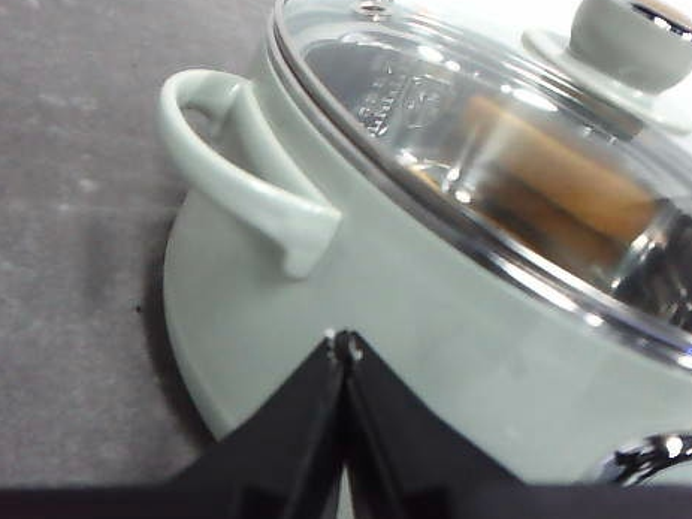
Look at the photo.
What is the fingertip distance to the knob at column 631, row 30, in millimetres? ~163 millimetres
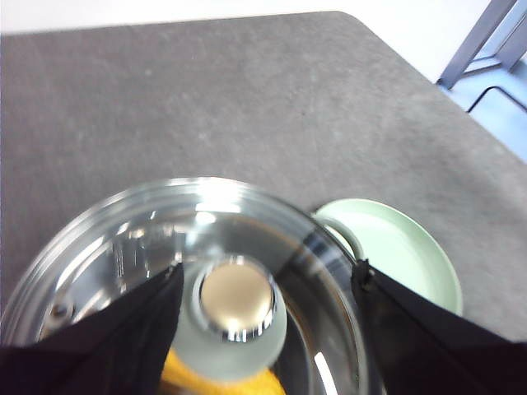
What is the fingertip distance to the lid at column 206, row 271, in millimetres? ~83 millimetres
